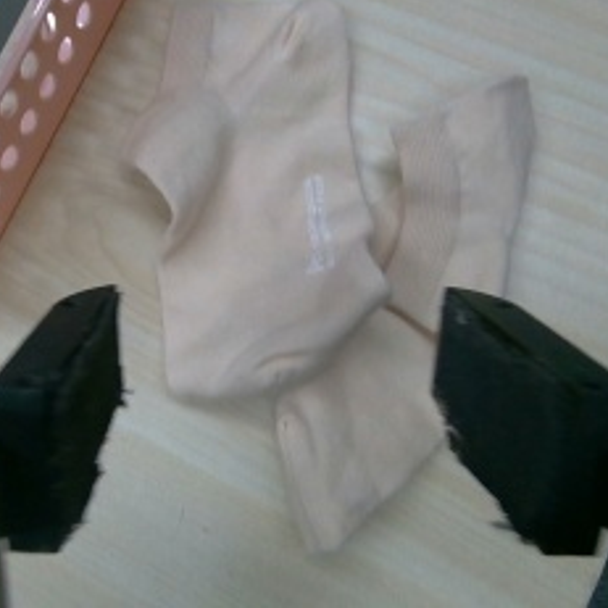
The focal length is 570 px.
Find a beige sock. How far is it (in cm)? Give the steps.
Position in the image: (359, 419)
Opposite edges: (306, 545), (509, 80)
Size in the image = sqrt((509 - 306)^2 + (545 - 80)^2) = 507 px
Real size ≈ 18.3 cm
Depth = focal length * real size / size in the image = 570 * 18.3 / 507 = 20.6 cm
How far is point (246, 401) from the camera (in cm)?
20.8
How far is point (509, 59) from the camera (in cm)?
21.0
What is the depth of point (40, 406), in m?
0.067
